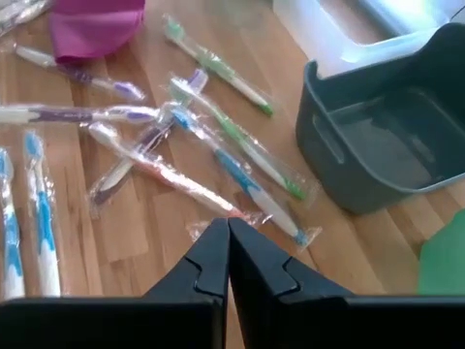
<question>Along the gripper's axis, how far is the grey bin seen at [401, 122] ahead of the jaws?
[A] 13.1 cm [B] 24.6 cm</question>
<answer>[B]</answer>
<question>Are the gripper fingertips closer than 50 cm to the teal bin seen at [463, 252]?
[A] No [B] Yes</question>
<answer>[B]</answer>
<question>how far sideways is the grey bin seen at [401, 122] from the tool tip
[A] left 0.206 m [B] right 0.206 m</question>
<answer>[B]</answer>
